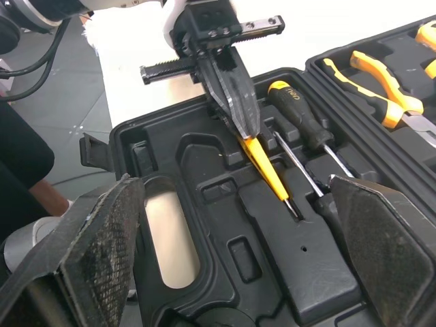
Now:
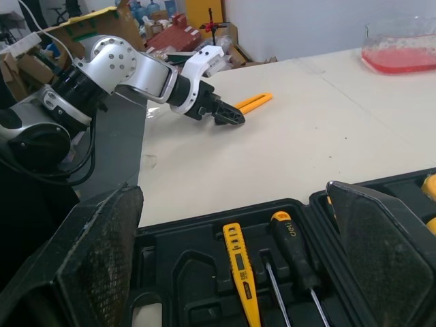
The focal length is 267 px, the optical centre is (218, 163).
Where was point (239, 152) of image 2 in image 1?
hidden
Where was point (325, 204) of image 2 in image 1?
[323, 65]
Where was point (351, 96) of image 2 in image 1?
out of view
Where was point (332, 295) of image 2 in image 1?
[347, 144]
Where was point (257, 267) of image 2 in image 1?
[264, 135]
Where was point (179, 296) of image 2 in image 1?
[188, 177]
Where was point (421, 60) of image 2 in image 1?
out of view
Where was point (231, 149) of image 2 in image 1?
hidden
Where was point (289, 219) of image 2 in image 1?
[288, 86]
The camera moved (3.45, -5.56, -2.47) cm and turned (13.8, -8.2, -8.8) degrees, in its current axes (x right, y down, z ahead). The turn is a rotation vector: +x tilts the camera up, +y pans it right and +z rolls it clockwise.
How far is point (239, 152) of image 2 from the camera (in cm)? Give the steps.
Same point in image 1: hidden, so can't triangulate
Depth by eye ≈ 39.9 cm
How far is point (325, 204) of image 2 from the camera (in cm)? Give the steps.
Same point in image 1: (323, 65)
Lens distortion: small
Without the rotation = (323, 65) rotated by (-13.8, 8.2, 8.8) degrees = (373, 149)
Parallax in y = 149 - 204 = -55 px
Pixels from centre = 149 - 163 = -14 px
Depth = (focal length × move down - pixels from centre × move ahead) / parallax = (267 × (-5.56) - (-14) × (-2.47)) / (-55) = (-1484.52 - 34.58) / (-55) = -1519.1 / (-55) = 27.6 cm
